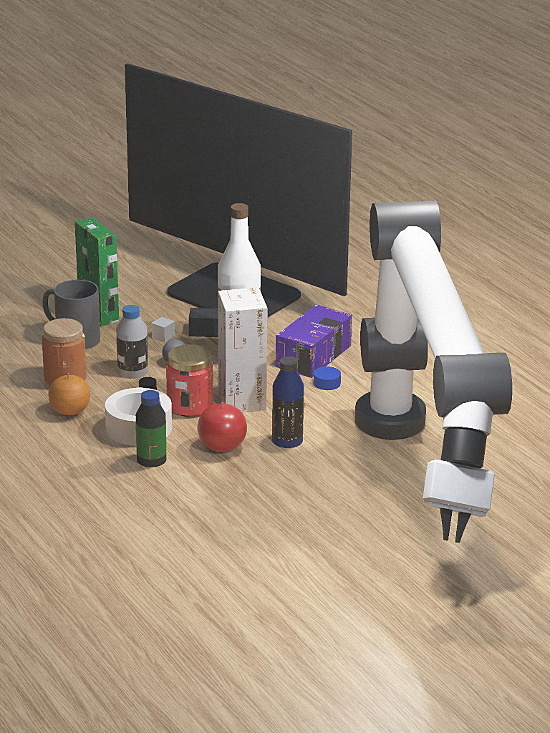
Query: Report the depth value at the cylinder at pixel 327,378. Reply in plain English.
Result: It's 3.37 meters away.
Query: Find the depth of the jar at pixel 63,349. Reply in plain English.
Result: 3.33 meters or so.
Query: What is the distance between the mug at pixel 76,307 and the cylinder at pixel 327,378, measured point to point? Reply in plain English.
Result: Looks like 0.47 meters.
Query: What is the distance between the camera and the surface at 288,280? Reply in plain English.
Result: The surface at 288,280 sits about 3.75 meters away.
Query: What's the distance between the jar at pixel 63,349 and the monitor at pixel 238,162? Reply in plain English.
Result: Straight line: 0.51 meters.
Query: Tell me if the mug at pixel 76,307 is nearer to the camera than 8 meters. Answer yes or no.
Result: yes
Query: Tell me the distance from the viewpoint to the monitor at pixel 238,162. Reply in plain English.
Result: About 3.55 meters from the camera.
